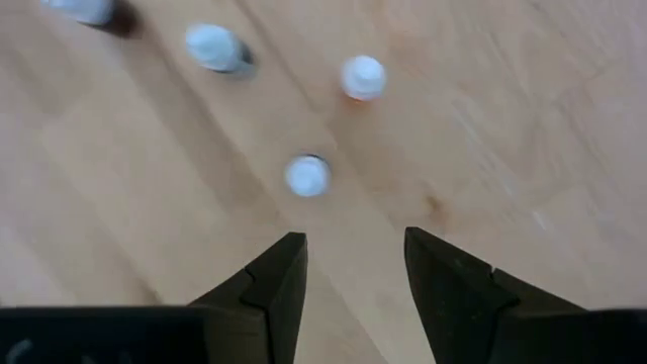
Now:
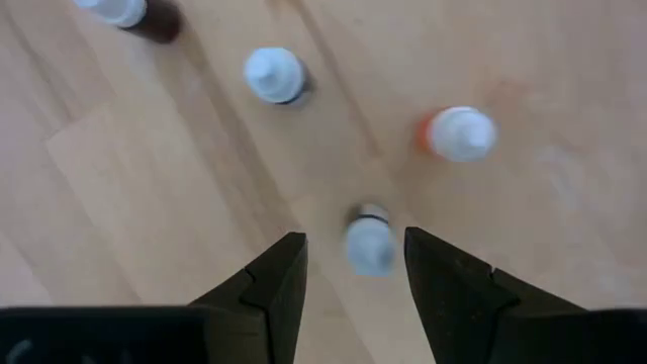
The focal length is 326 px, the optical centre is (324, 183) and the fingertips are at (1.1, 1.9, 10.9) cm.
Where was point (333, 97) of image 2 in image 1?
[271, 67]
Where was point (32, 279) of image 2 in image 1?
[39, 269]
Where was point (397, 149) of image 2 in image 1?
[327, 102]
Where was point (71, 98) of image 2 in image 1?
[52, 94]
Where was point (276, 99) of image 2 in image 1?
[216, 66]
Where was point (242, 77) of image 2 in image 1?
[190, 54]
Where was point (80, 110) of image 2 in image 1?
[61, 105]
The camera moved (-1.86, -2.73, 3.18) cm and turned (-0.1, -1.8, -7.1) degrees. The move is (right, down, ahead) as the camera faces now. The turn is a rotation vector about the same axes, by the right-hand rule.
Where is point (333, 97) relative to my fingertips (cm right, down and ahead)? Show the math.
Match in image 1: (271, 67)
Lens distortion: small
With the camera's turn undone = (271, 67) rotated by (0.1, 1.8, 7.1) degrees = (296, 62)
Disparity in x = 296 - 333 = -37 px
Pixels from centre = 296 - 324 = -28 px
Depth = (focal length · move right - pixels from centre · move ahead) / disparity = (326 · (-1.86) - (-28) · 3.18) / (-37) = (-606.36 - (-89.04)) / (-37) = -517.32 / (-37) = 14.0 cm
Right of the camera = (x - centre x) · depth / focal length = (333 - 324) · 14.0 / 326 = 0.4 cm
Down from the camera = (y - centre y) · depth / focal length = (97 - 183) · 14.0 / 326 = -3.7 cm
From the fingertips = (right, down, depth) - fingertips = (0.4, -3.7, 14.0) - (1.1, 1.9, 10.9) = (-0.7, -5.6, 3.1) cm
Would the fingertips close on that exact spot? no
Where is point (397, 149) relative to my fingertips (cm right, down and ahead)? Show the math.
Match in image 1: (327, 102)
Lens distortion: small
With the camera's turn undone = (327, 102) rotated by (0.1, 1.8, 7.1) degrees = (347, 103)
Disparity in x = 347 - 397 = -50 px
Pixels from centre = 347 - 324 = 23 px
Depth = (focal length · move right - pixels from centre · move ahead) / disparity = (326 · (-1.86) - 23 · 3.18) / (-50) = (-606.36 - 73.14) / (-50) = -679.5 / (-50) = 13.6 cm
Right of the camera = (x - centre x) · depth / focal length = (397 - 324) · 13.6 / 326 = 3.0 cm
Down from the camera = (y - centre y) · depth / focal length = (149 - 183) · 13.6 / 326 = -1.4 cm
From the fingertips = (right, down, depth) - fingertips = (3.0, -1.4, 13.6) - (1.1, 1.9, 10.9) = (1.9, -3.3, 2.7) cm
Would the fingertips close on that exact spot? no
